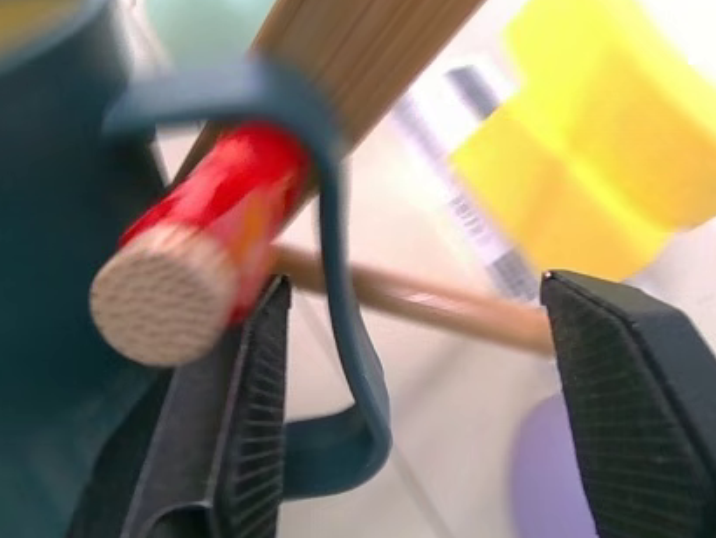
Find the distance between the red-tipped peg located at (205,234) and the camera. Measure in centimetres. The red-tipped peg located at (205,234) sits about 6.2 centimetres away.
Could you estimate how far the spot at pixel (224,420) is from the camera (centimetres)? Maybe 6.4 centimetres.
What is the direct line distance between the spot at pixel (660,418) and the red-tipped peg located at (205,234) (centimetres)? approx 4.6 centimetres
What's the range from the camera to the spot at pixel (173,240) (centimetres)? About 6.0 centimetres from the camera.
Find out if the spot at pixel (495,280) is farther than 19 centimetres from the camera yes
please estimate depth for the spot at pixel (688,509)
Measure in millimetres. 62 millimetres, roughly.
